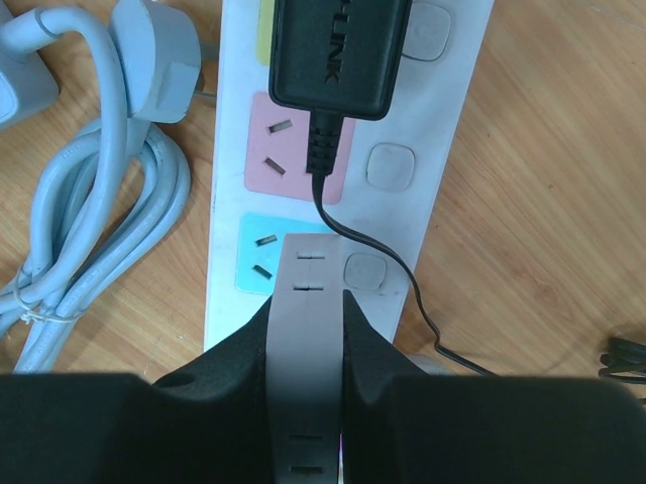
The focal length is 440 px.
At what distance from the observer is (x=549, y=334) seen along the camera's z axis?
0.209 meters

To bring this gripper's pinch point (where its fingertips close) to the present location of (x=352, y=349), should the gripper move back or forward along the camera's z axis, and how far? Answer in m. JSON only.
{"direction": "back", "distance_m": 0.059}

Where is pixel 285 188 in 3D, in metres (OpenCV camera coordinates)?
(-0.013, -0.019, 0.150)

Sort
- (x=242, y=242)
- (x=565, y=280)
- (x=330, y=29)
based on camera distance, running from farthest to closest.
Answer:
(x=565, y=280) > (x=242, y=242) > (x=330, y=29)

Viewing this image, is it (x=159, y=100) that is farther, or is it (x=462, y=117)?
(x=462, y=117)

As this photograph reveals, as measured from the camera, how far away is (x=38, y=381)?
3.4 cm

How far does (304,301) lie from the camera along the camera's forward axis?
0.101 meters

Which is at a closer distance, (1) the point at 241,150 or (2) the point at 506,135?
(1) the point at 241,150

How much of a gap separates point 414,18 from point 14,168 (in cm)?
17.2

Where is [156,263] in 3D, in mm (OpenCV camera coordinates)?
(-77, 10, 203)

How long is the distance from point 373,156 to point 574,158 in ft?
0.288

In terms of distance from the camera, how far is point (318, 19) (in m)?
0.081

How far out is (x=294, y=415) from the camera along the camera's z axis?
8.9 centimetres

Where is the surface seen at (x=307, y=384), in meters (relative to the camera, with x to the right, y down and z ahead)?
(-0.003, 0.029, 0.087)

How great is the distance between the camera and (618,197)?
6.91 inches

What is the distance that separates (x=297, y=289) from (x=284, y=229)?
56 mm

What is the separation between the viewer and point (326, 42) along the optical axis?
0.084 meters

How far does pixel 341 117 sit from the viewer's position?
97mm

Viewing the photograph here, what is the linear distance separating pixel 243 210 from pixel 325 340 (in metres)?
0.077

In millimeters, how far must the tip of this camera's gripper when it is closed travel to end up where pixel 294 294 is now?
47

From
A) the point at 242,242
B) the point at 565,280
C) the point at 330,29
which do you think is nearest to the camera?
the point at 330,29

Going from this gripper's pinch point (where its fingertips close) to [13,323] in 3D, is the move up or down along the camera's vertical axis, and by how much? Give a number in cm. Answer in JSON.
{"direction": "down", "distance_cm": 2.2}

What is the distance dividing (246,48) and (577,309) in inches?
7.23

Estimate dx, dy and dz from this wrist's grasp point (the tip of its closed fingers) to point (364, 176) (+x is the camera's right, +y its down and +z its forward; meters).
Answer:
(0.017, -0.041, -0.002)

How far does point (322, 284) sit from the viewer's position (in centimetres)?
10.6

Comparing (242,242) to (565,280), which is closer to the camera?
(242,242)

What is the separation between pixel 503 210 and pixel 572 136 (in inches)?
1.50
